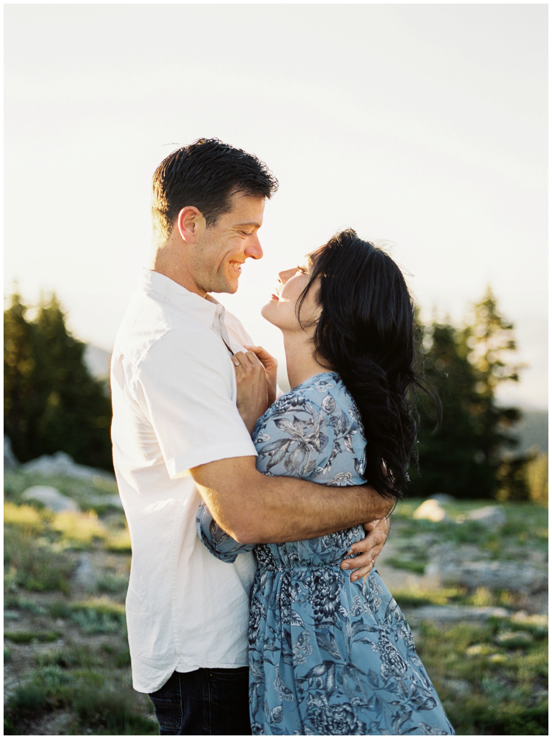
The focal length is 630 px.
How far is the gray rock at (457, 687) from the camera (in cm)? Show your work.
Edge pixels: (445, 685), (470, 685)
Actual span ≈ 20.4 cm
Span in the image = 470 − 445 = 25 px
Distance from the camera = focal length × actual span ÷ span in the image = 630 × 20.4 ÷ 25 = 514.1 cm
